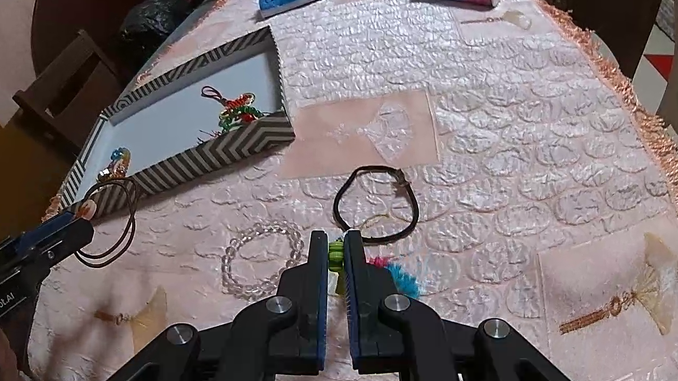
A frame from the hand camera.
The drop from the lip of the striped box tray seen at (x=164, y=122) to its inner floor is 33 millimetres.
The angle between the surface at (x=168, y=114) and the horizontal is 1 degree.
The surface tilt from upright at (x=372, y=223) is 90 degrees.
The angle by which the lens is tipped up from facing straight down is 39 degrees.
